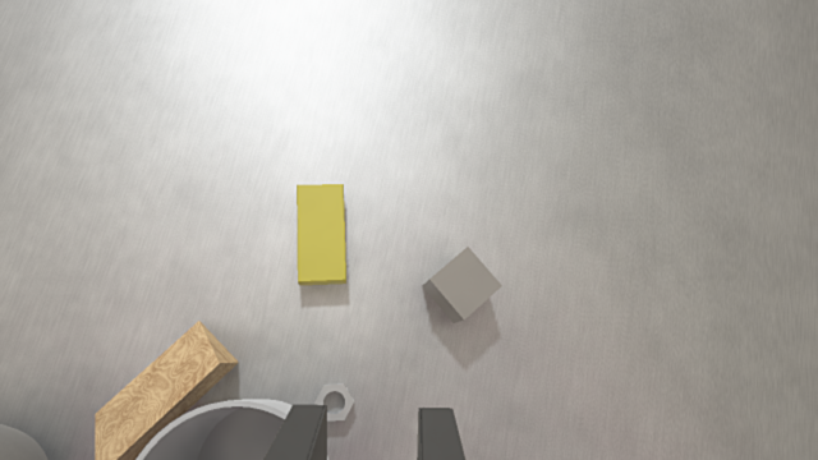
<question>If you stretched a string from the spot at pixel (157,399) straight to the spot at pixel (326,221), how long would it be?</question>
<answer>12.7 centimetres.</answer>
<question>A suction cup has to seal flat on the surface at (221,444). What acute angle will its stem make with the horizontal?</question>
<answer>90 deg.</answer>
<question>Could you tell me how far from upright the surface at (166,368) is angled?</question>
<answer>34 deg.</answer>
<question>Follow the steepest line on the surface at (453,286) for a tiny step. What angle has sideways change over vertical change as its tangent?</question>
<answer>90 deg.</answer>
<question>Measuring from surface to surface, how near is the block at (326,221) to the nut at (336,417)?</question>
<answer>5.8 centimetres.</answer>
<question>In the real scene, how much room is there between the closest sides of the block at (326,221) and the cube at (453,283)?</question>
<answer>4.6 centimetres.</answer>
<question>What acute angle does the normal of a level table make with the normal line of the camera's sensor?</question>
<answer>15 deg.</answer>
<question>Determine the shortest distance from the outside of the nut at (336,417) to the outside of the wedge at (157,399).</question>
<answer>4.9 centimetres.</answer>
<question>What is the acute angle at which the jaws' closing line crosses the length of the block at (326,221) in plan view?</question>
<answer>85 deg.</answer>
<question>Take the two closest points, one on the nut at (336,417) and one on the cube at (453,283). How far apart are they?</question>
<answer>7.3 centimetres.</answer>
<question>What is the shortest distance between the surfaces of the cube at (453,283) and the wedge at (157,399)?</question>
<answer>11.6 centimetres.</answer>
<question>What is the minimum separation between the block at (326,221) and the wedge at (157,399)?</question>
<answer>5.4 centimetres.</answer>
